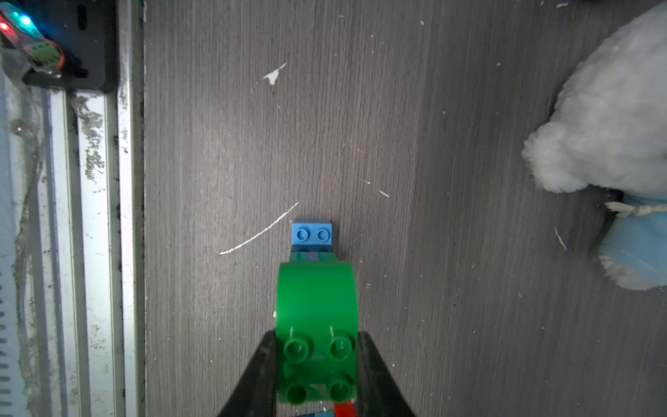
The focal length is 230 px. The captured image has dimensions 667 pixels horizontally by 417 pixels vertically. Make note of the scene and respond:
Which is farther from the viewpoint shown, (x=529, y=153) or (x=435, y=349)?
(x=435, y=349)

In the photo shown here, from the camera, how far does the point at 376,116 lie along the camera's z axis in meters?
0.196

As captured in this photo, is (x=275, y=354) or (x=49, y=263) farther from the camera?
(x=49, y=263)

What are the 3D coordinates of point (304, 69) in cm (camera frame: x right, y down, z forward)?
(-1.4, -10.6, 18.8)

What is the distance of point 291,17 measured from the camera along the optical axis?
184mm

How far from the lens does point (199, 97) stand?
0.187 meters

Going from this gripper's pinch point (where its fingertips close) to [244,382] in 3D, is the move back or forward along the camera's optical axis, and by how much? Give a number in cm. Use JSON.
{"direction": "back", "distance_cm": 2.7}

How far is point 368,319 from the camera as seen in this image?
8.49 inches

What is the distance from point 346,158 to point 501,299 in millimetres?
194

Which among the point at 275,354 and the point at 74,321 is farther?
the point at 74,321

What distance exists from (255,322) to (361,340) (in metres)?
0.153

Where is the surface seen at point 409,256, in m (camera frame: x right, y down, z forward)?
(0.080, 0.039, 0.211)

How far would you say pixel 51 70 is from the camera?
16.5cm

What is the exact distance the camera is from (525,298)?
0.223 metres

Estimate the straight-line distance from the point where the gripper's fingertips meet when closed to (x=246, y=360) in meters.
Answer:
0.159

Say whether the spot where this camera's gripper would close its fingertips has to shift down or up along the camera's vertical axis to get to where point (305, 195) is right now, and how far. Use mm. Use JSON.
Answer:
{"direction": "up", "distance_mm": 63}

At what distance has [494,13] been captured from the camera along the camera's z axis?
0.628 ft

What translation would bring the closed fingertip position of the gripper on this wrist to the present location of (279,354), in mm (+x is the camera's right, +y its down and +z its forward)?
(-16, -1, -9)

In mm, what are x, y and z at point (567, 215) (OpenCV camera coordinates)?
(227, 5, 215)

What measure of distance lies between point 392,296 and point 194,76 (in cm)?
24.2

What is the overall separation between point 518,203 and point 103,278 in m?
0.369

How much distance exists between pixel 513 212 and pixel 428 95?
0.414ft

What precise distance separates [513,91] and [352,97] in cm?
14.0

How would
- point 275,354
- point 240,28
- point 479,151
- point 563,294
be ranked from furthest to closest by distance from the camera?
point 563,294 > point 479,151 > point 240,28 > point 275,354

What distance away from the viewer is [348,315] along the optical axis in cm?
8.9

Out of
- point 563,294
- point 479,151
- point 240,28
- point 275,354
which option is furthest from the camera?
point 563,294

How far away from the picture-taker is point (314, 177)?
199mm
